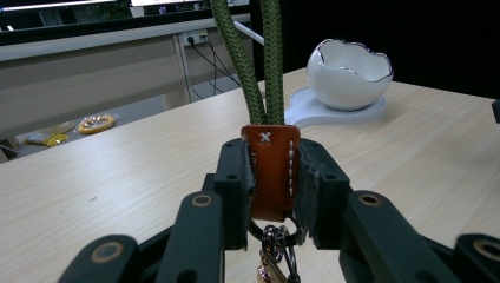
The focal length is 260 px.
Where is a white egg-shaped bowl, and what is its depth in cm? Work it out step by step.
Position in the image: (349, 71)
Opposite edges: (307, 70), (389, 82)
Span in pixels = sqrt((389 - 307)^2 + (82 - 70)^2) = 83 px
Physical span ≈ 12.5 cm
Distance = focal length * physical span / span in pixels = 260 * 12.5 / 83 = 39.2 cm
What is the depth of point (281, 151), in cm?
9.8
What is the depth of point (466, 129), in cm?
37.6
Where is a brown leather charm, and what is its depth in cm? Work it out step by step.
Position in the image: (272, 139)
Opposite edges: (271, 125), (271, 219)
Span in pixels = 219 - 125 = 94 px
Physical span ≈ 3.8 cm
Distance = focal length * physical span / span in pixels = 260 * 3.8 / 94 = 10.5 cm
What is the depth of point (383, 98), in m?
0.459
